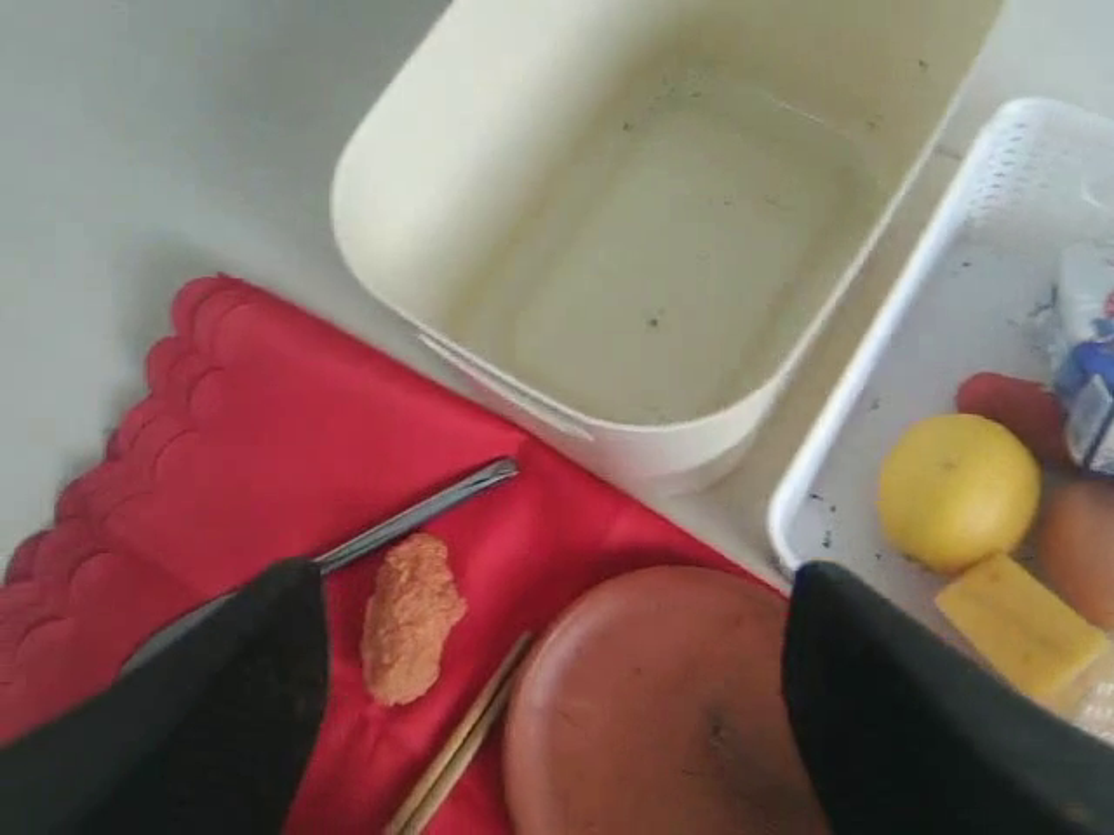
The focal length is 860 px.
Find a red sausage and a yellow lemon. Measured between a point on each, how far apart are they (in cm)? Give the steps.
Red sausage: at (1019, 404), depth ≈ 35.4 cm
Yellow lemon: at (961, 479), depth ≈ 32.1 cm
Gap in the image plane ≈ 4.7 cm
Depth gap = 35.4 − 32.1 = 3.3 cm
Straight-line distance = √(gap in the image plane² + depth gap²) = √(4.7² + 3.3²) = 5.7 cm
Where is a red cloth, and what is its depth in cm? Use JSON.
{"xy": [281, 435], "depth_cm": 42.5}
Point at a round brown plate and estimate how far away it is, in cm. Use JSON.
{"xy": [648, 726], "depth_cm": 35.4}
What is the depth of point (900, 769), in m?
0.087
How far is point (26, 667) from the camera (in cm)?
41.2
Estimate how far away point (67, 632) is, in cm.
41.5
